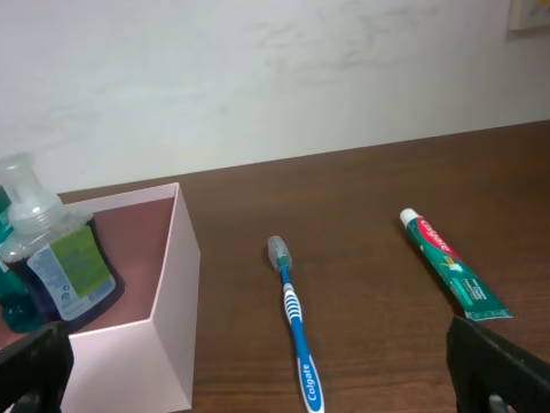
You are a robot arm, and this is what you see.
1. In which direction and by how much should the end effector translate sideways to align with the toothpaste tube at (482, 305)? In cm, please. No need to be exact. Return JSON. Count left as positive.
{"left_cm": -18}
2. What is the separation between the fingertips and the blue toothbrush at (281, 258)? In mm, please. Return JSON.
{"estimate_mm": 273}
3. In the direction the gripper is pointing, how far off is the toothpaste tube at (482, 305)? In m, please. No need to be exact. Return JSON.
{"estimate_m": 0.15}
